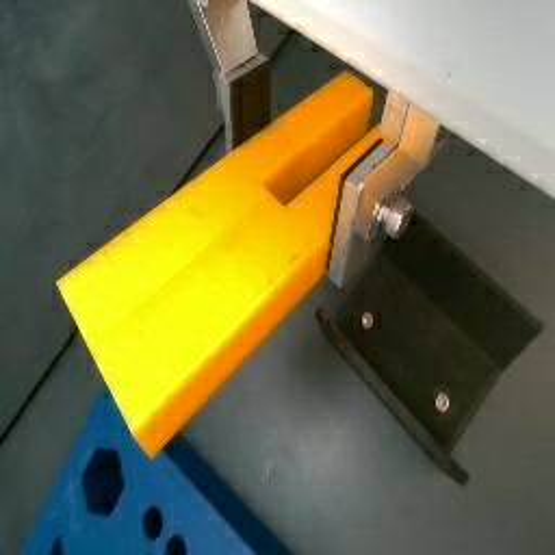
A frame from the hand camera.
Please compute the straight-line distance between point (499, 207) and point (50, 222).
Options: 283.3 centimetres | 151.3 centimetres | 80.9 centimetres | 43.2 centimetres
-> 43.2 centimetres
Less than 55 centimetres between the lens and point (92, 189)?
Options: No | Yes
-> Yes
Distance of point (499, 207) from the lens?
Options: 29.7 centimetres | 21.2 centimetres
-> 29.7 centimetres
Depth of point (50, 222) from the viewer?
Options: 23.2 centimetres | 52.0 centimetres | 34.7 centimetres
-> 34.7 centimetres
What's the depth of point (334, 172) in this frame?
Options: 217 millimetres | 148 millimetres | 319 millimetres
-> 148 millimetres
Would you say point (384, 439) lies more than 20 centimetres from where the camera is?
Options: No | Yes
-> Yes
